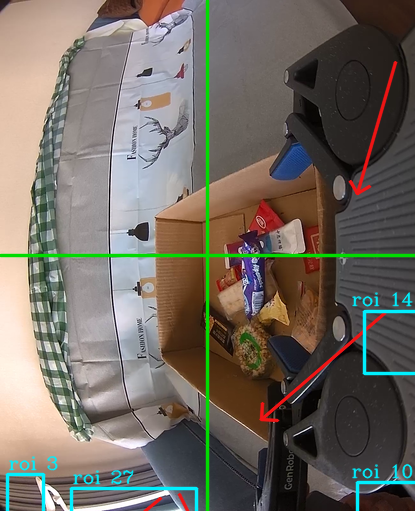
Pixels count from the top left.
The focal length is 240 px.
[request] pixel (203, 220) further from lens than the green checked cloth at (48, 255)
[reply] nope
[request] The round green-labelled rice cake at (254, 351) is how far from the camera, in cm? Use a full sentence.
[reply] The round green-labelled rice cake at (254, 351) sits 31.7 cm from the camera.
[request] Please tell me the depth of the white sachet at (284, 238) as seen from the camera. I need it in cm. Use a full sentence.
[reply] The z-distance from the camera to the white sachet at (284, 238) is 27.9 cm.
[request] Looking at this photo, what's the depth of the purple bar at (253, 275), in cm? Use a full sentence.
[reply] The camera sees the purple bar at (253, 275) at a depth of 28.7 cm.
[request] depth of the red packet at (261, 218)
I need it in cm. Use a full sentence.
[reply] By my estimate, the red packet at (261, 218) is 31.9 cm from the camera.
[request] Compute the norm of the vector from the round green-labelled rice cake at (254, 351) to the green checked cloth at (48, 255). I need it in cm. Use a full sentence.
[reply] A string stretched from the round green-labelled rice cake at (254, 351) to the green checked cloth at (48, 255) would measure 62.8 cm.
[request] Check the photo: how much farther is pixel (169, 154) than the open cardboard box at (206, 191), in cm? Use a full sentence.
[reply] Pixel (169, 154) sits deeper in the scene than the open cardboard box at (206, 191), by 37.0 cm.
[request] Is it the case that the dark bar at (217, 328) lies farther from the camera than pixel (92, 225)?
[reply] nope
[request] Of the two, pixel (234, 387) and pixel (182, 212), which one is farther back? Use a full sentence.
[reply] Comparing how far pixel (234, 387) and pixel (182, 212) are from the camera, the farther is pixel (182, 212).
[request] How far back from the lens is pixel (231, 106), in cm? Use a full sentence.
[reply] The estimated depth of pixel (231, 106) from the camera is 42.4 cm.
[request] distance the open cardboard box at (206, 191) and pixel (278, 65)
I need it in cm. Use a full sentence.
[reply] In the real scene, the open cardboard box at (206, 191) and pixel (278, 65) are separated by 28.2 cm, point to point.
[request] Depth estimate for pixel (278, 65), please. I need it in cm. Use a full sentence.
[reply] Along the camera's viewing axis, pixel (278, 65) is 30.5 cm out.
